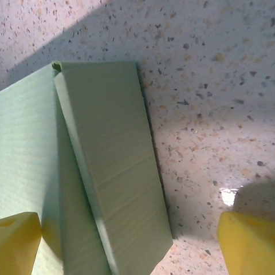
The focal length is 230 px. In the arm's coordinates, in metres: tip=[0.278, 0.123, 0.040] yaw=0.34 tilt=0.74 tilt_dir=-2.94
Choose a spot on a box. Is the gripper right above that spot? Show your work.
Box: pixel (110, 166)
Where the gripper would land: (128, 222)
Offset right in the image: about -0.011 m
Offset up in the image: about 0.023 m
Image right, in the arm's axes = (cos(yaw), sin(yaw)) = (cos(0.34), sin(0.34)) = (0.943, 0.333)
Image up, in the arm's axes = (-sin(yaw), cos(yaw)) = (-0.333, 0.943)
Move = offset right * image right + offset up * image up = -0.011 * (0.943, 0.333) + 0.023 * (-0.333, 0.943) = (-0.018, 0.018) m
New position = tip + move = (0.278, 0.123) + (-0.018, 0.018) = (0.260, 0.141) m
Distance to move = sqrt((-0.018)^2 + 0.018^2) = 0.025 m
Lined up (within 0.02 m)? 0.025 >= 0.02, so no
